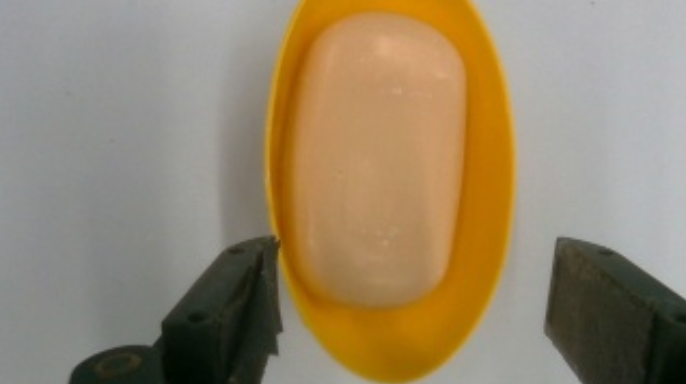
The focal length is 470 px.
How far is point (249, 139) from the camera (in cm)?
17.9
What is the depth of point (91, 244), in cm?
16.7
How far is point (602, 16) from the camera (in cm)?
21.5
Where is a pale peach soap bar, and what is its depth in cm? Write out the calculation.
Position in the image: (378, 124)
Edges: (363, 305), (387, 13)
Size in the image = √((387 - 363)² + (305 - 13)²) = 293 px
Physical size ≈ 9.5 cm
Distance = focal length · physical size / size in the image = 470 · 9.5 / 293 = 15.2 cm
